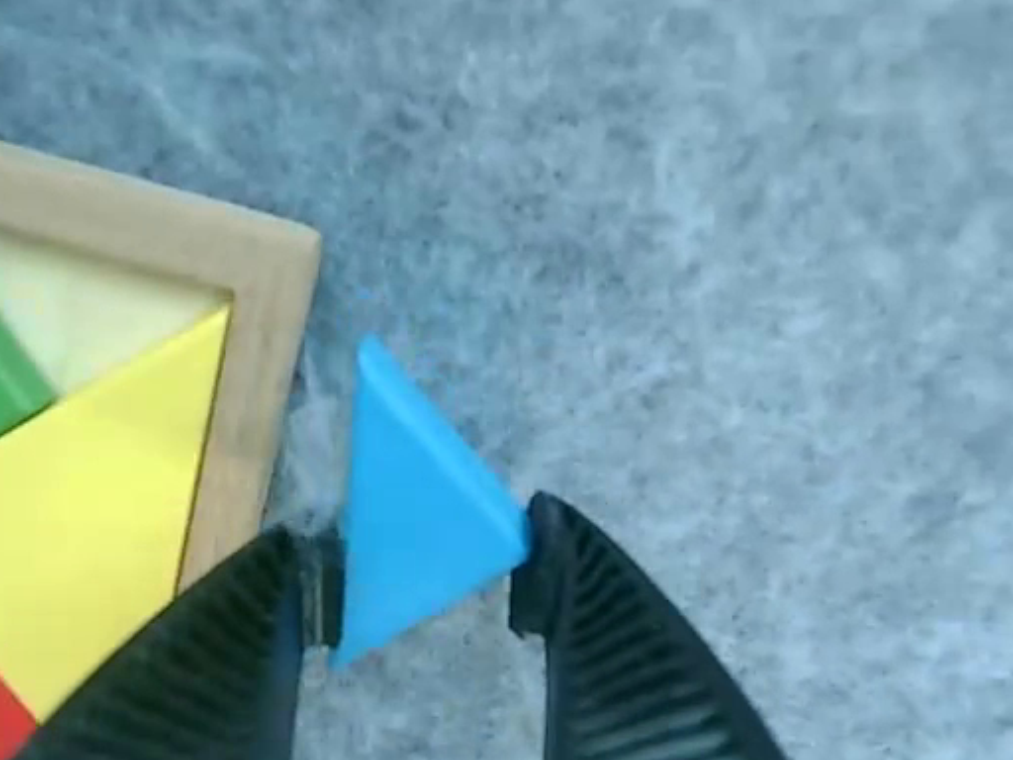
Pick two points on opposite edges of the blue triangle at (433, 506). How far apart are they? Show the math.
Physical span ≈ 2.3 cm
Edges: (349, 500), (522, 513)
Apparent span = √((522 − 349)² + (513 − 500)²) = 173 px
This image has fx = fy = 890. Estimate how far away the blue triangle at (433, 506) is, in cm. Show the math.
Depth = focal length × physical span ÷ apparent span = 890 × 2.3 ÷ 173 = 11.8 cm
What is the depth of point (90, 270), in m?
0.134
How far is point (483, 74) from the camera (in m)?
0.126
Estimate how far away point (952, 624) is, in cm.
15.1
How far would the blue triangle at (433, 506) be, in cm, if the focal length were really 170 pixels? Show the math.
Depth = focal length × physical span ÷ apparent span = 170 × 2.3 ÷ 173 = 2.3 cm
